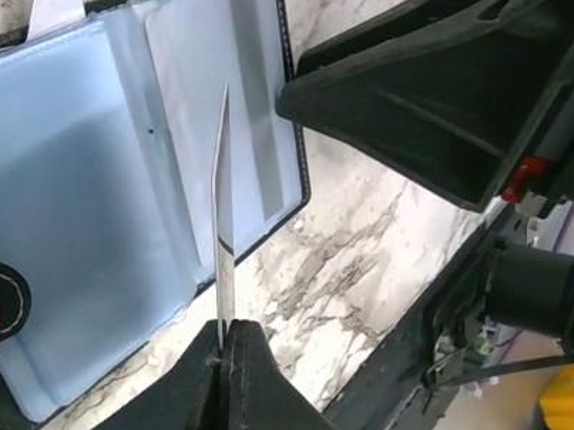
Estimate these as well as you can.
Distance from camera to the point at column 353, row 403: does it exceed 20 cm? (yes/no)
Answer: Yes
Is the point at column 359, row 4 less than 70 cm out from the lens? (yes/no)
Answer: Yes
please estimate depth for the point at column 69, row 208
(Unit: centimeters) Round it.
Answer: 16 cm
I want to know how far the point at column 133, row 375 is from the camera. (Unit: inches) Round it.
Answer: 8 in
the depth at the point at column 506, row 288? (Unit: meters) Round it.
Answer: 0.45 m
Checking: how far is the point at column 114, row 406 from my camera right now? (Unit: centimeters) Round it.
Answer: 20 cm
